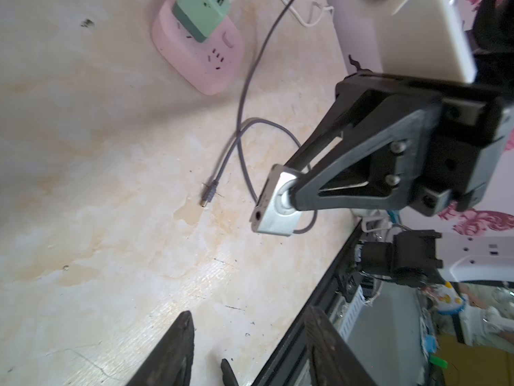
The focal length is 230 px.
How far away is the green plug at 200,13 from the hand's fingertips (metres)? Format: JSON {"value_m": 0.263}
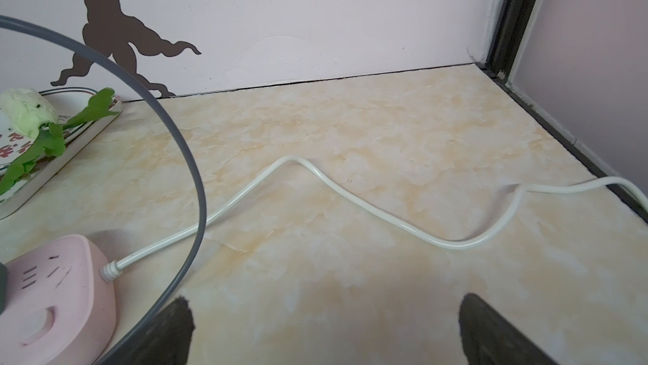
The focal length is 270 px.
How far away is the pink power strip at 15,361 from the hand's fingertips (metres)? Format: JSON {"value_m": 0.190}
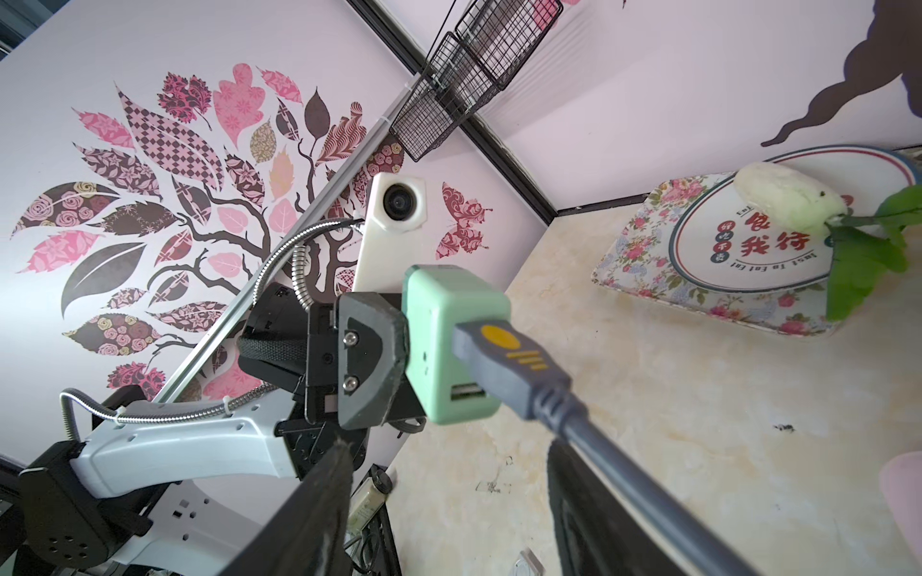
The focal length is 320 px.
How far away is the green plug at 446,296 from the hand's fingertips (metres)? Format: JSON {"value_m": 0.046}
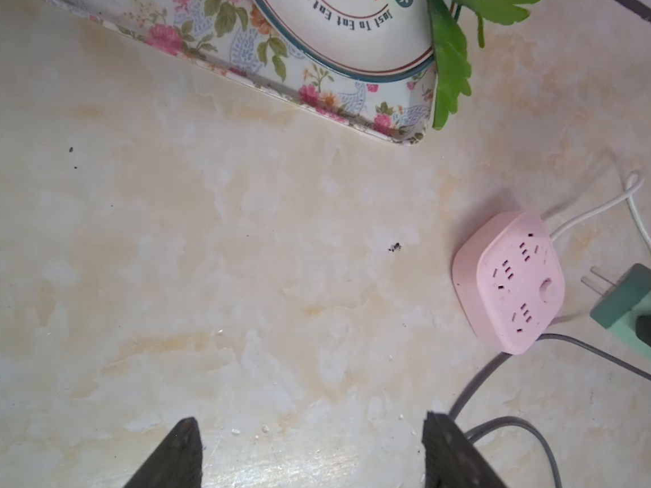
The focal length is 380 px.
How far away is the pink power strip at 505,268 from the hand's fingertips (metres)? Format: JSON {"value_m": 0.273}
